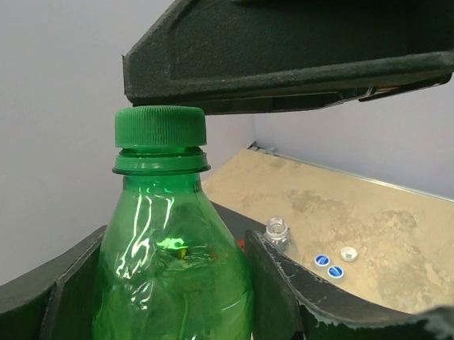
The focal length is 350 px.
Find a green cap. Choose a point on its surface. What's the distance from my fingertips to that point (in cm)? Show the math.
Where the fingertips would meet: pixel (182, 234), depth: about 14.8 cm
Green cap: pixel (161, 132), depth: about 10.2 cm
Ahead = object depth - fingertip depth = 10.2 - 14.8 = -4.6 cm
Right of the fingertips: about -0.4 cm
Down from the fingertips: about -3.8 cm
Distance = sqrt(ahead^2 + right^2 + down^2) = sqrt((-4.6)^2 + (-0.4)^2 + (-3.8)^2) = 6.0 cm
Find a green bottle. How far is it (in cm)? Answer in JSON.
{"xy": [173, 295], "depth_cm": 9.6}
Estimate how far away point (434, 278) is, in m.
0.616
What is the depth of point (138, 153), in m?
0.106
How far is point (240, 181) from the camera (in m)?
0.968
